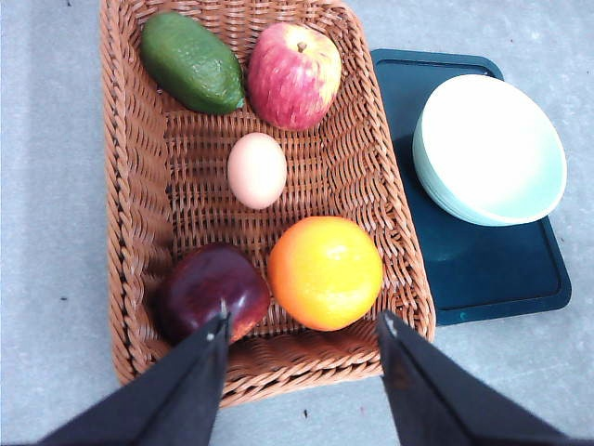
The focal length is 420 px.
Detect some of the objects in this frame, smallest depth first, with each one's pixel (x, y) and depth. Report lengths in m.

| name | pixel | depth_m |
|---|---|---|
| red apple | [213, 276] | 0.243 |
| orange fruit | [326, 272] | 0.263 |
| green avocado | [187, 60] | 0.296 |
| red apple | [294, 71] | 0.296 |
| brown wicker basket | [168, 197] | 0.314 |
| dark blue tray | [474, 272] | 0.376 |
| white bowl | [484, 151] | 0.413 |

